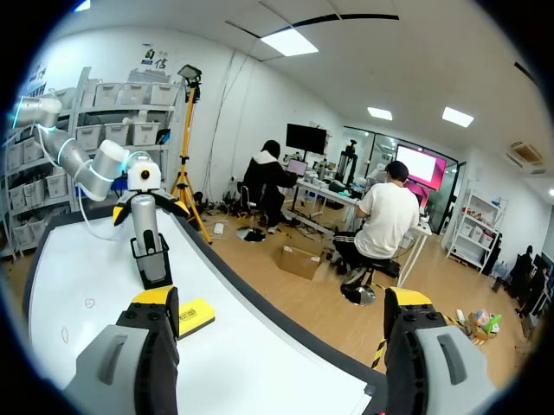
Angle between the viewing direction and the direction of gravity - 71°
